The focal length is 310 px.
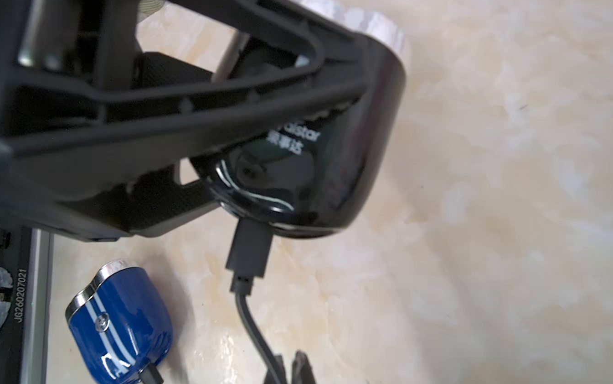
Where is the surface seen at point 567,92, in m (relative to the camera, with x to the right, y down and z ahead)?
(0.154, -0.054, 0.195)

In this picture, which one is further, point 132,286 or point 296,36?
point 132,286

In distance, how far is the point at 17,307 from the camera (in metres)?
0.229

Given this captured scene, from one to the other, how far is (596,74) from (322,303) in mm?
205

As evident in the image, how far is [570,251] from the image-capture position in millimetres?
162

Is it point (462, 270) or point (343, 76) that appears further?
point (462, 270)

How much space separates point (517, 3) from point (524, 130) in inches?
3.84

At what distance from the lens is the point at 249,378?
0.571ft

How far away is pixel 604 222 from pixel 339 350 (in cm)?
14.7

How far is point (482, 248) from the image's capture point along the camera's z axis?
172 millimetres

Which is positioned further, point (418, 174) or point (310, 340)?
point (418, 174)

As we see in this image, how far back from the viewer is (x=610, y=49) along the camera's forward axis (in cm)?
19.9

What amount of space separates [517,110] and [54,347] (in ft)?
1.170

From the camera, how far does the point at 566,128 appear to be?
186 millimetres

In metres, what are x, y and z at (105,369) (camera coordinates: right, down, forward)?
(-0.118, 0.097, 0.168)

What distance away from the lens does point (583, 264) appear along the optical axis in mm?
158

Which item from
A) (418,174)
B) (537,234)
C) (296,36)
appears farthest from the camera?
(418,174)

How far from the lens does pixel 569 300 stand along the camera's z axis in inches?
6.05

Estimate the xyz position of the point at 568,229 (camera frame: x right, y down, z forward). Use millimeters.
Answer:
(133, 19, 166)

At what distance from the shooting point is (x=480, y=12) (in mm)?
234

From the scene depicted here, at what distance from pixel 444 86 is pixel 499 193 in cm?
7.9

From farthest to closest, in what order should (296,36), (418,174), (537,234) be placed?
1. (418,174)
2. (537,234)
3. (296,36)

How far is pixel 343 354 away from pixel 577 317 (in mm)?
111
